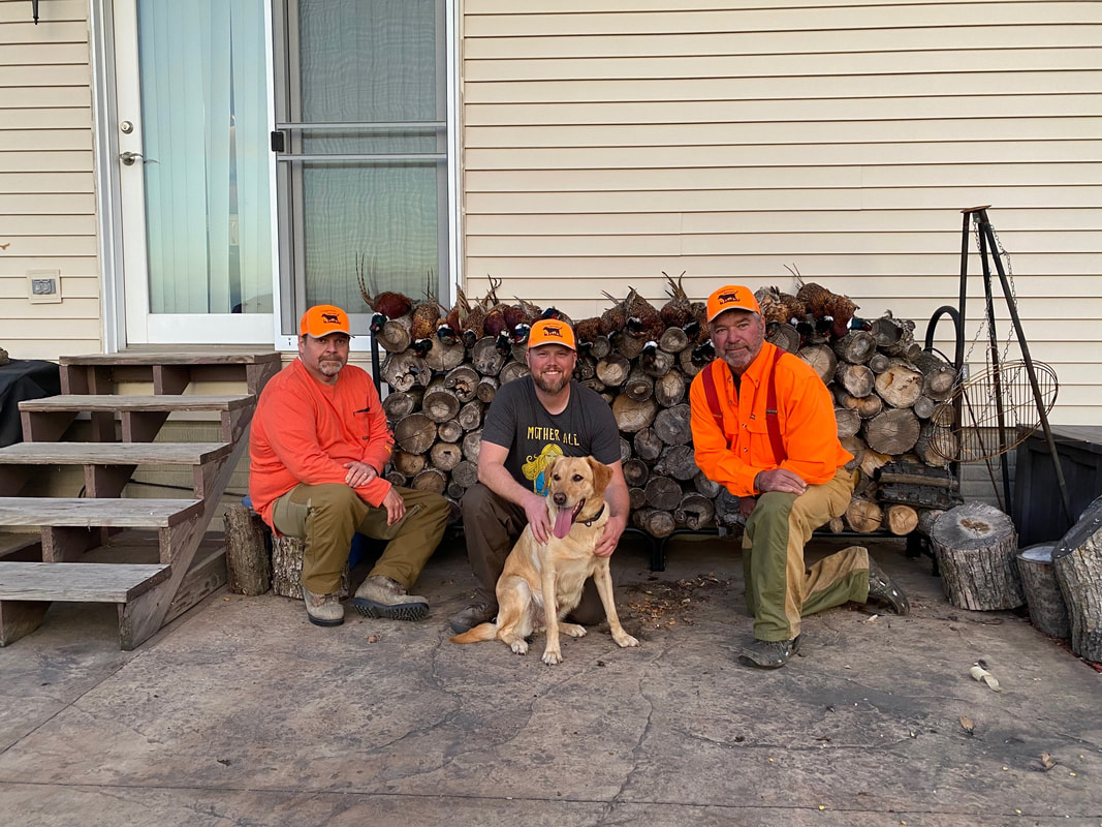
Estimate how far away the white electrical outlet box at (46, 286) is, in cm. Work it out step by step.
Opposite edges: (28, 287), (61, 287)
Physical span: about 22.5 cm
Apparent span = 61 - 28 = 33 px
Focal length: about 810 px
Depth = focal length * physical span / apparent span = 810 * 22.5 / 33 = 552.3 cm
